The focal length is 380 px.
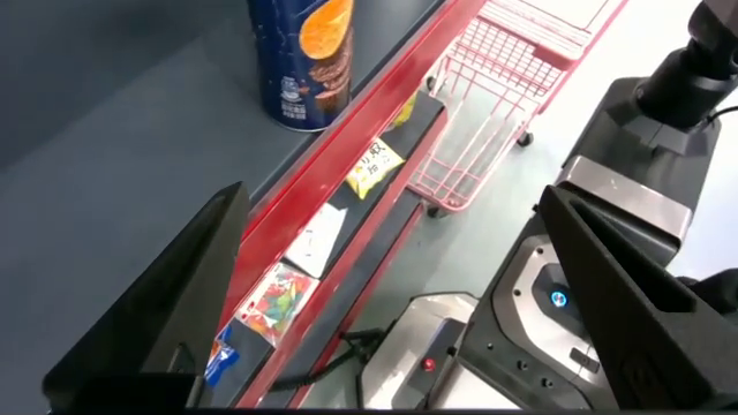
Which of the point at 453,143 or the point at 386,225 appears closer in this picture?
the point at 386,225

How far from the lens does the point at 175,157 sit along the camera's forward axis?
0.258 meters

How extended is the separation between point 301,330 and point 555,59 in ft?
2.258

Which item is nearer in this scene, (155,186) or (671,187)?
(155,186)

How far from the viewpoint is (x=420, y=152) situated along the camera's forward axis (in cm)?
85.1

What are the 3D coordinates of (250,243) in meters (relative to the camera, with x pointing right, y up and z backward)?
(-0.075, -0.019, -0.243)

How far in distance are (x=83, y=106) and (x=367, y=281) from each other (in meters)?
0.897

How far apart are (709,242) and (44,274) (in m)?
1.952

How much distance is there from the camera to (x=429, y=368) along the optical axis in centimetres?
93.5

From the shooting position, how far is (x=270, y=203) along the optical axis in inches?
9.88

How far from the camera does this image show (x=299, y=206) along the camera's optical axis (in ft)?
0.888

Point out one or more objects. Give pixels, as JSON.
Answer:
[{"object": "pink wire cart", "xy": [506, 104]}]

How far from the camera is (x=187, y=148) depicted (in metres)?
0.262

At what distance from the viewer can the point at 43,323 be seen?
7.92 inches

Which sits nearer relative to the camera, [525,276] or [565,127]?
[525,276]

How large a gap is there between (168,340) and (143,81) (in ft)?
0.921

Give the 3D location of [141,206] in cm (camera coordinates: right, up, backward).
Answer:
(-14.3, 0.5, -23.8)

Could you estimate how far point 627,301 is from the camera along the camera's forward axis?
0.089 m
